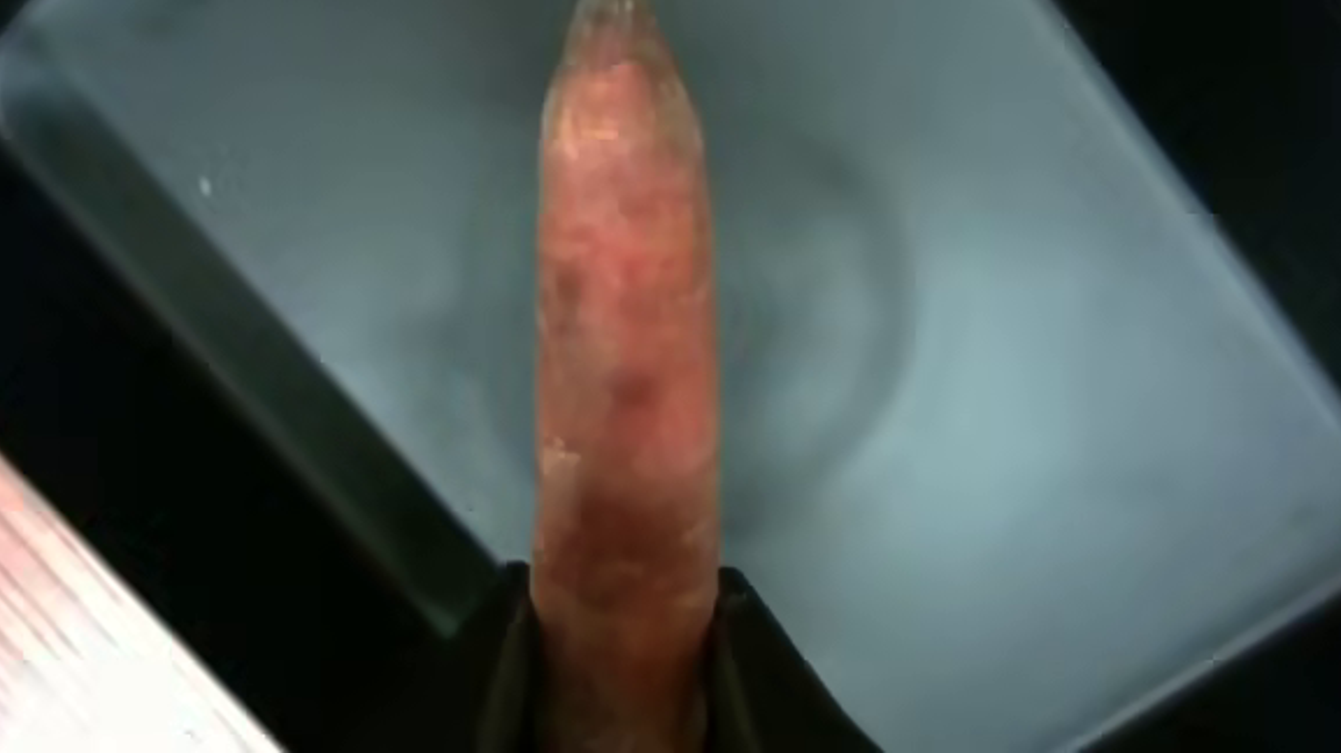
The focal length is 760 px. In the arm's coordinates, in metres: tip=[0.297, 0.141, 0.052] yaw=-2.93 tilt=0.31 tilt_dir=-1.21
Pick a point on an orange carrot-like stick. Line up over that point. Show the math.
Orange carrot-like stick: at (624, 335)
Spot straight below the gripper: (612, 605)
Gap right in the picture ≈ 0.001 m
Gap up in the picture ≈ 0.037 m
Picture right, in the arm's axes = (cos(yaw), sin(yaw)) = (cos(-2.93), sin(-2.93)) = (-0.978, -0.210)
Picture up, in the arm's axes = (-sin(yaw), cos(yaw)) = (0.210, -0.978)
Move = gap right · picture right + gap up · picture up = 0.001 · (-0.978, -0.210) + 0.037 · (0.210, -0.978) = (0.007, -0.036) m
Target = tip + move = (0.297, 0.141) + (0.007, -0.036) = (0.304, 0.105) m
Length of the move = √(0.007² + (-0.036)²) = 0.037 m
Already lined up (within 0.02 m)? 0.037 ≥ 0.02, so no
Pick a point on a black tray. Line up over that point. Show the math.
Black tray: at (991, 266)
Spot straight below the gripper: (612, 605)
Gap right in the picture ≈ 0.069 m
Gap up in the picture ≈ 0.040 m
Picture right, in the arm's axes = (cos(yaw), sin(yaw)) = (cos(-2.93), sin(-2.93)) = (-0.978, -0.210)
Picture up, in the arm's axes = (-sin(yaw), cos(yaw)) = (0.210, -0.978)
Move = gap right · picture right + gap up · picture up = 0.069 · (-0.978, -0.210) + 0.040 · (0.210, -0.978) = (-0.059, -0.054) m
Target = tip + move = (0.297, 0.141) + (-0.059, -0.054) = (0.238, 0.087) m
Length of the move = √((-0.059)² + (-0.054)²) = 0.080 m
Already lined up (within 0.02 m)? 0.080 ≥ 0.02, so no
